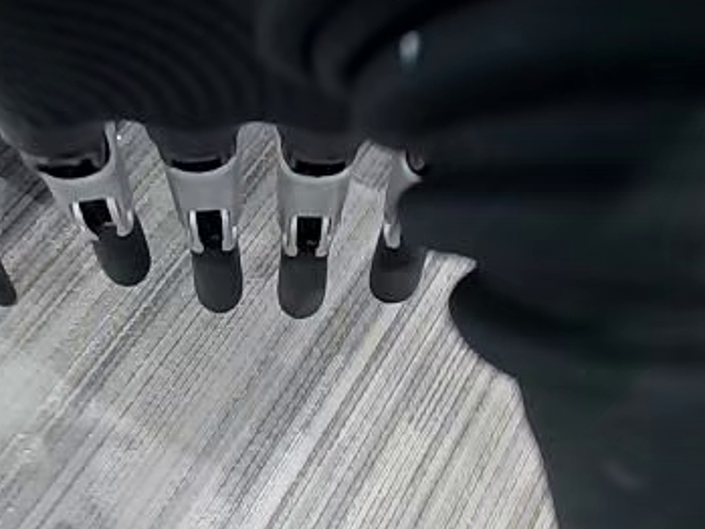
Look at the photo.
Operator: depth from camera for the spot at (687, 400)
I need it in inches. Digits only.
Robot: 2.5
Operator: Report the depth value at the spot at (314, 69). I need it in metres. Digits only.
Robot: 0.071
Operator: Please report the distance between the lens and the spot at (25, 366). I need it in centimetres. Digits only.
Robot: 57.7
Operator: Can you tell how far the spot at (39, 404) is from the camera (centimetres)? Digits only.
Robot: 56.4
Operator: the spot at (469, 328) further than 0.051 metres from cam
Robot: yes
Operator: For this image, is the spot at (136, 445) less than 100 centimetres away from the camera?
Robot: yes
